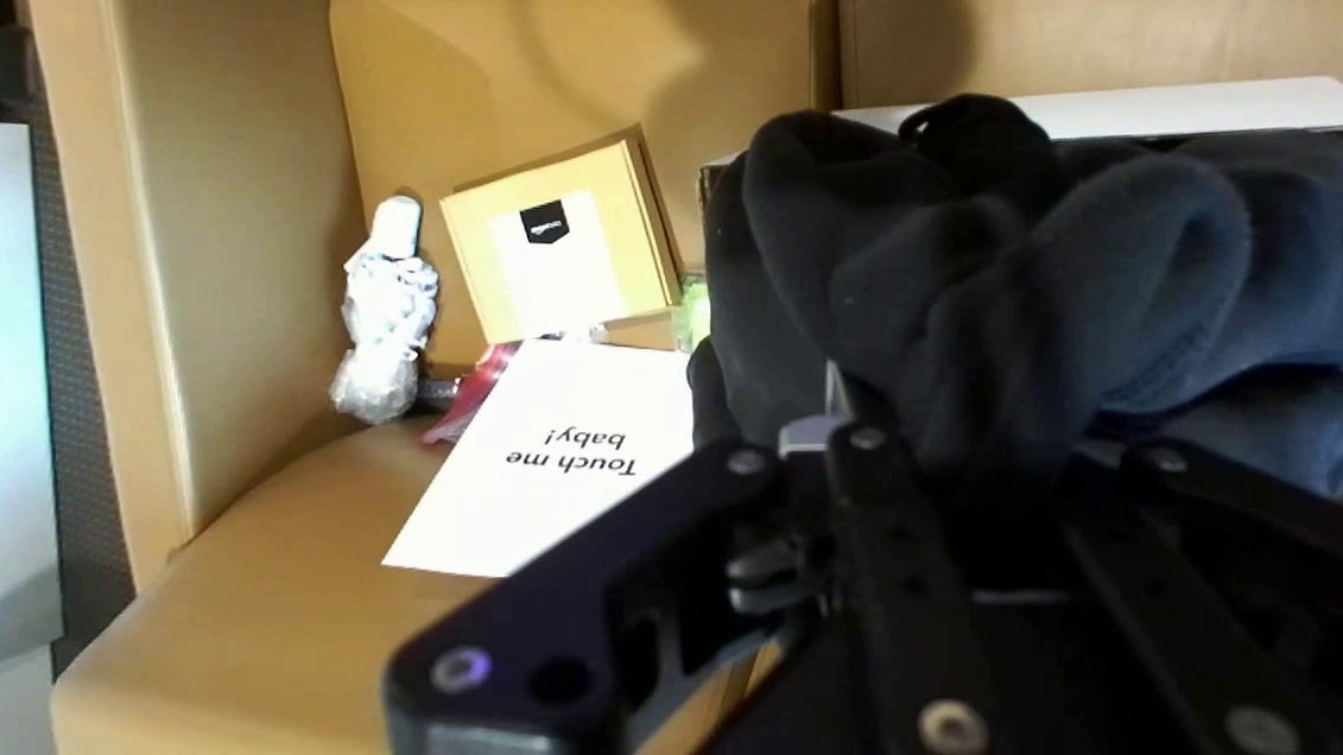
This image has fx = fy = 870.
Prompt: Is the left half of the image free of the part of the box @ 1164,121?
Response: Yes

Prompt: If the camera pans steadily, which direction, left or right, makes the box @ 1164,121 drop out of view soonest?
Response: Left

